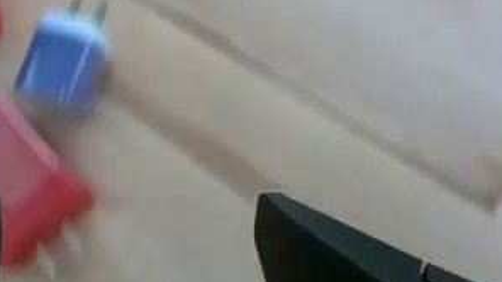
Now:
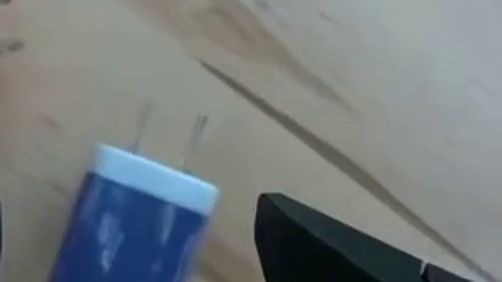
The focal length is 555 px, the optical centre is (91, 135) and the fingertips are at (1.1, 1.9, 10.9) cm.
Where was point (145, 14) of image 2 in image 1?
out of view
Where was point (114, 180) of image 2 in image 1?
[54, 32]
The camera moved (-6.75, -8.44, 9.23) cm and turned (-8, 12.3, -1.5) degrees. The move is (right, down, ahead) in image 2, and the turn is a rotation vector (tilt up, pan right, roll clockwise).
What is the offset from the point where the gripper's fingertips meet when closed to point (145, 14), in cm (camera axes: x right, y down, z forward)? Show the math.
In image 1: out of view, so can't triangulate
Depth ~ 15.1 cm
Right of the camera = (x - centre x) * depth / focal length = (145 - 91) * 15.1 / 555 = 1.5 cm
Down from the camera = (y - centre y) * depth / focal length = (14 - 135) * 15.1 / 555 = -3.3 cm
From the fingertips = (right, down, depth) - fingertips = (1.5, -3.3, 15.1) - (1.1, 1.9, 10.9) = (0.4, -5.2, 4.2) cm
Is that point where the fingertips would close? no
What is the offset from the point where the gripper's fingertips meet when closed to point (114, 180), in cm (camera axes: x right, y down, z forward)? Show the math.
In image 1: (54, 32)
Lens distortion: small
Corrected for the turn = (54, 32) rotated by (8, -12.3, 1.5) degrees = (-69, -60)
Shift in y = -60 - 180 = -240 px
Pixels from centre = -60 - 135 = -195 px
Depth = (focal length * move down - pixels from centre * move ahead) / shift = (555 * (-8.44) - (-195) * 9.23) / (-240) = (-4684.2 - (-1799.85)) / (-240) = -2884.35 / (-240) = 12.0 cm
Right of the camera = (x - centre x) * depth / focal length = (114 - 91) * 12.0 / 555 = 0.5 cm
Down from the camera = (y - centre y) * depth / focal length = (180 - 135) * 12.0 / 555 = 1.0 cm
From the fingertips = (right, down, depth) - fingertips = (0.5, 1.0, 12.0) - (1.1, 1.9, 10.9) = (-0.6, -0.9, 1.1) cm
Is that point where the fingertips would close? maybe
